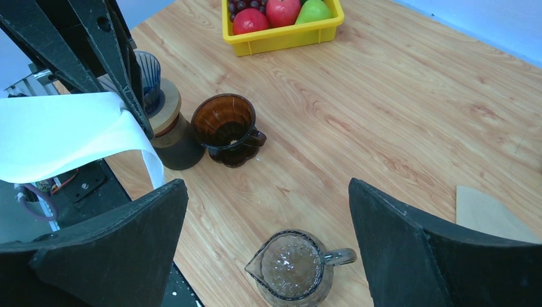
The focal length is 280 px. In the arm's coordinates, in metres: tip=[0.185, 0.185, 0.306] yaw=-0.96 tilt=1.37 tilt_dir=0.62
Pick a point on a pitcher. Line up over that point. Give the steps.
Pitcher: pixel (290, 265)
Going straight down, the gripper lands at: (281, 247)
Gap right in the picture ≈ 0.009 m
Gap up in the picture ≈ -0.020 m
Picture right, in the arm's axes = (cos(yaw), sin(yaw)) = (cos(-0.96), sin(-0.96)) = (0.574, -0.819)
Picture up, in the arm's axes = (-sin(yaw), cos(yaw)) = (0.819, 0.574)
Move = gap right · picture right + gap up · picture up = 0.009 · (0.574, -0.819) + (-0.020) · (0.819, 0.574) = (-0.011, -0.019) m
New position = tip + move = (0.185, 0.185) + (-0.011, -0.019) = (0.174, 0.166) m
Distance to move = √((-0.011)² + (-0.019)²) = 0.022 m
Lined up before moving (within 0.02 m)? 0.022 ≥ 0.02, so no
